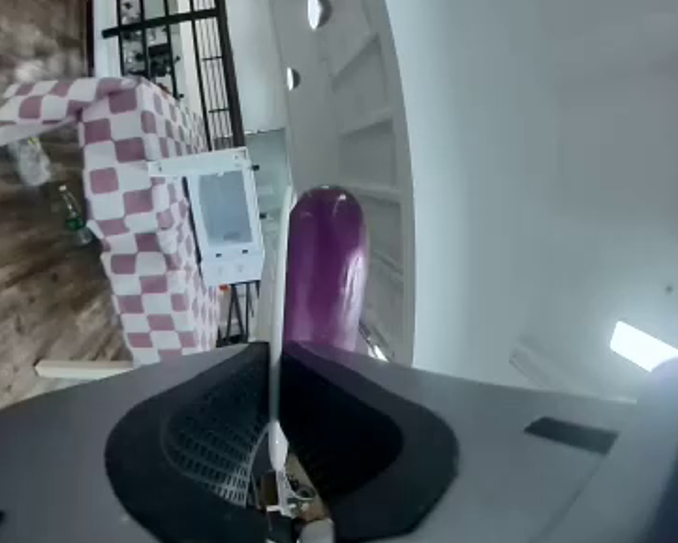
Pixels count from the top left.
<question>Estimate the distance from the camera to the spot at pixel 513,93. No need to be exact.</question>
<answer>About 7 ft</answer>
<question>Give me the direct distance from the spot at pixel 380,241 to the spot at pixel 496,55. No need to be exact.</question>
<answer>About 12 ft</answer>
<question>What's the length of the vector from the spot at pixel 416,72 to the spot at pixel 464,348? No need to be exact.</question>
<answer>About 8 ft</answer>
<question>The spot at pixel 464,348: how much farther than the spot at pixel 429,215? No need to be exact.</question>
<answer>About 2 ft</answer>
